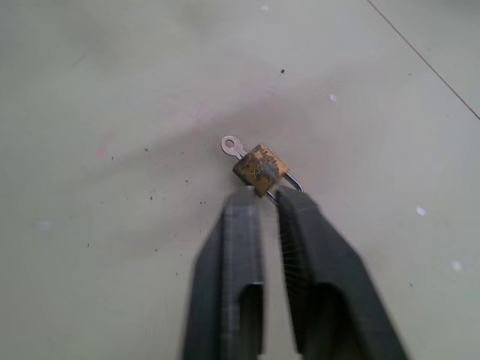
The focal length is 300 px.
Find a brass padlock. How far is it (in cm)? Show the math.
Location: (259, 168)
Edge pixels: (245, 182), (273, 154)
Span in the image = sqrt((273 - 245)^2 + (182 - 154)^2) = 40 px
Actual span ≈ 2.3 cm
Distance = focal length * actual span / span in the image = 300 * 2.3 / 40 = 17.2 cm
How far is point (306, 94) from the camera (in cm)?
20.1
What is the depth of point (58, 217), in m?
0.140
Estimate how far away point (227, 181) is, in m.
0.167
